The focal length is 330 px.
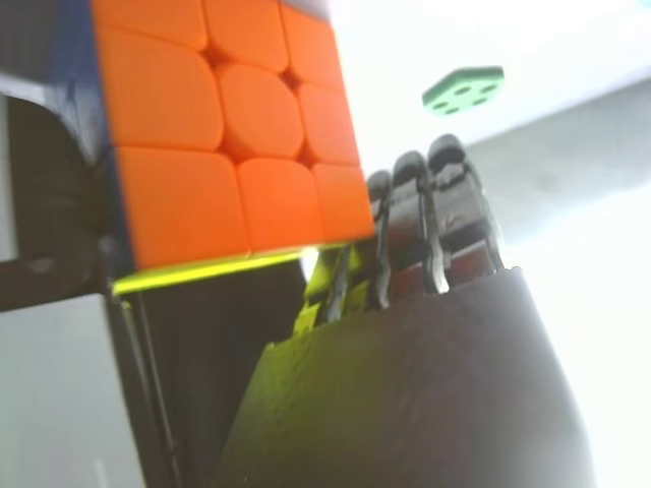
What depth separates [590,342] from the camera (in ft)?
1.15

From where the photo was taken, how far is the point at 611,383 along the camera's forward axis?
33.9cm

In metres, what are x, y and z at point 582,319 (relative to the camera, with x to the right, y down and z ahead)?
(0.250, 0.064, 0.357)

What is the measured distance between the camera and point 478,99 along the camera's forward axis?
10.03 inches

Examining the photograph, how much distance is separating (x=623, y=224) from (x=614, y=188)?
0.128 ft

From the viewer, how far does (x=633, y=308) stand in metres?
0.34

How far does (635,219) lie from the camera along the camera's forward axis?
0.34 meters

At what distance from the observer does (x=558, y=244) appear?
37.2cm

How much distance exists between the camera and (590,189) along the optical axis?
361 mm

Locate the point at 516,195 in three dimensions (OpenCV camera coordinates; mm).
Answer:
(199, -76, 397)

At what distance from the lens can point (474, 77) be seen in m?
0.23

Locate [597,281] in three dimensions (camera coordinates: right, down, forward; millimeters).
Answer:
(264, 23, 352)

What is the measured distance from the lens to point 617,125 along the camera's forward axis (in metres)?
0.35

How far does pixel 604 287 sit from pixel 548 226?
0.08 metres
